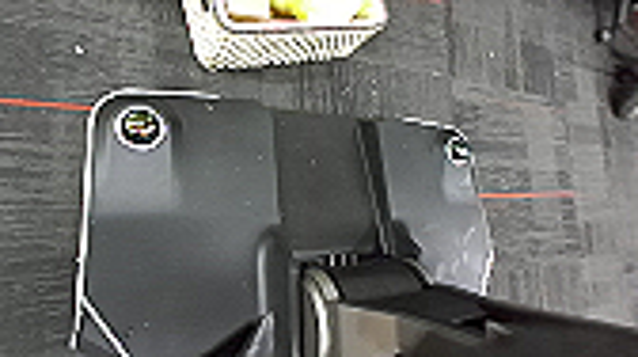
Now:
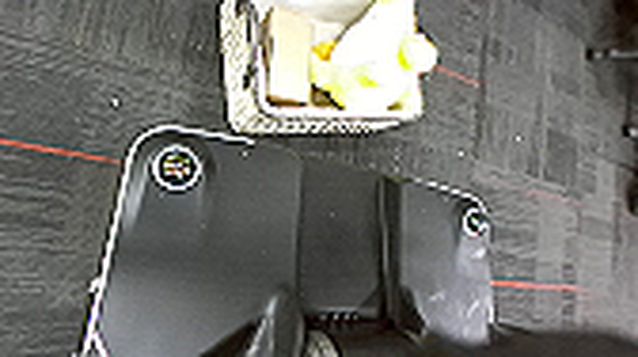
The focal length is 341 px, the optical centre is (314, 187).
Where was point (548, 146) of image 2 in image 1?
[523, 58]
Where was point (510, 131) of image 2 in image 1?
[483, 46]
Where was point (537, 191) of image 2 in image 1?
[519, 104]
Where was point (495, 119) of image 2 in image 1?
[466, 36]
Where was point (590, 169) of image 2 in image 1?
[568, 77]
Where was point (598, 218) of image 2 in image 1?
[584, 124]
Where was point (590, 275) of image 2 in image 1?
[585, 180]
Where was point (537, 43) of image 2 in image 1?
out of view
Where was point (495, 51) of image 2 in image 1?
out of view
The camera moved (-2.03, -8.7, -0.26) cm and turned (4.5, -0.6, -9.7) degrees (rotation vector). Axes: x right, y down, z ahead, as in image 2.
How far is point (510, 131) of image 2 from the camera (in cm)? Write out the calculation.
In image 1: (483, 46)
Lens distortion: small
Corrected for the turn = (483, 46) rotated by (-4.5, 0.6, 9.7) degrees = (502, 105)
Parallax in y = 105 - 131 = -26 px
Pixels from centre = 105 - 187 = -82 px
Depth = (focal length * move down - pixels from centre * move ahead) / parallax = (341 * (-8.7) - (-82) * (-0.26)) / (-26) = (-2966.7 - 21.32) / (-26) = -2988.02 / (-26) = 114.9 cm
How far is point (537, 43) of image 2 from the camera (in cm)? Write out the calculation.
In image 1: out of view, so can't triangulate
Depth: about 122.8 cm
